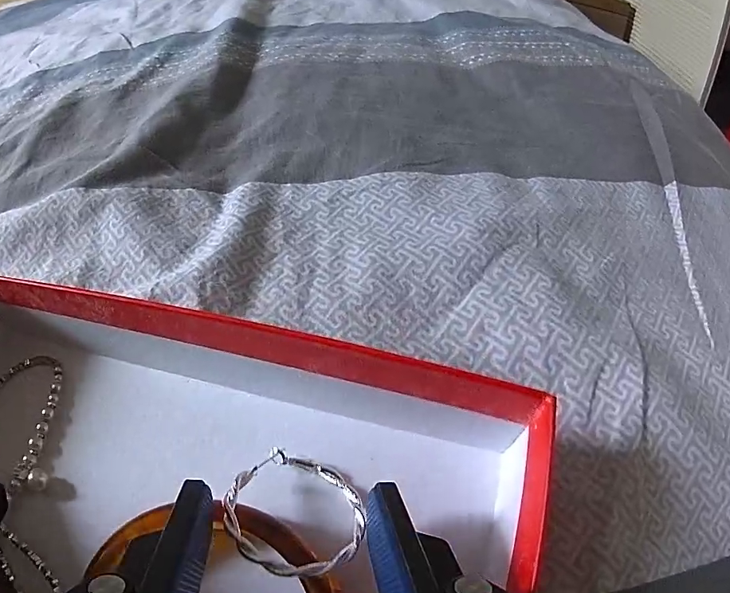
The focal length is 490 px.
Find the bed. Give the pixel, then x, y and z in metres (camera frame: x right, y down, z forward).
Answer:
(359, 145), at (-0.001, -0.076, 0.240)

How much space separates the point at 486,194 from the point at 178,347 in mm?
145

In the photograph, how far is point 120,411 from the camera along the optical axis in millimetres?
145

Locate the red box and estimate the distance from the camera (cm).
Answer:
[539,488], 10.1 cm

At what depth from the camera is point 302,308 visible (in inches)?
6.72

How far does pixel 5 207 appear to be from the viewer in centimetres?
21.8

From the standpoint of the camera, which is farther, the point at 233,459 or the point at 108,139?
the point at 108,139

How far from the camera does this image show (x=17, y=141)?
266 millimetres

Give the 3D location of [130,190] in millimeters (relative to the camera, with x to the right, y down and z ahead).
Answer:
(-105, -52, 205)

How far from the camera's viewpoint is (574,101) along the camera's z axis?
0.287 metres

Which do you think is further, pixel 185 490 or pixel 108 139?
pixel 108 139

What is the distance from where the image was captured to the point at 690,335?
0.542 feet

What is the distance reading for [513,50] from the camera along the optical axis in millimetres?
345

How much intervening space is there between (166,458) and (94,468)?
1.01 inches

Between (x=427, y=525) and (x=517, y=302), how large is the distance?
0.276ft

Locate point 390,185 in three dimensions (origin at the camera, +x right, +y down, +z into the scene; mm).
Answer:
(12, -50, 216)

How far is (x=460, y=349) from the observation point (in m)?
0.159

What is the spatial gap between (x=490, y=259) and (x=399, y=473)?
0.090 metres
